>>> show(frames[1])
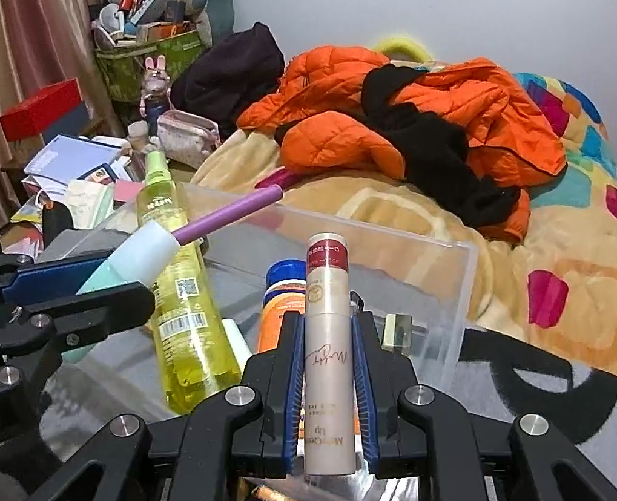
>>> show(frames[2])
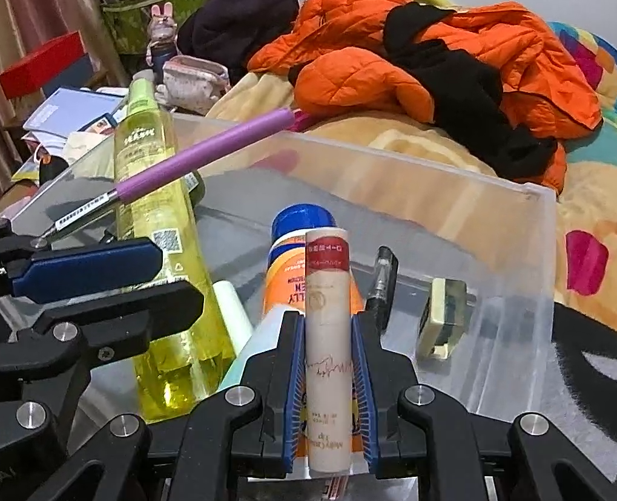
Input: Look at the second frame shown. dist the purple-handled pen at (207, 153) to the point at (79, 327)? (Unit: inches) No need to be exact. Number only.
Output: 4
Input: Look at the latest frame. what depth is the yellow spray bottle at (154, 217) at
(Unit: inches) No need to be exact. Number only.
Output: 7
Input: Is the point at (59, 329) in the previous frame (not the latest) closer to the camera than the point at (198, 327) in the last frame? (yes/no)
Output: yes
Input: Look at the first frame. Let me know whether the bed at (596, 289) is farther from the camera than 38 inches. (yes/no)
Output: no
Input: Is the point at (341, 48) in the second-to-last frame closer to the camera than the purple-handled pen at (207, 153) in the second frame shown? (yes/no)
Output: no
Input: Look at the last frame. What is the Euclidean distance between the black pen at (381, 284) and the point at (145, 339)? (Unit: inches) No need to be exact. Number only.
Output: 5
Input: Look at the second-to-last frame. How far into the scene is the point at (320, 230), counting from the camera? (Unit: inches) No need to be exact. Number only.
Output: 10
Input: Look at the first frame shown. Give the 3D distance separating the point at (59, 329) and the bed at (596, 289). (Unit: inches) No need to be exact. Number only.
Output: 23
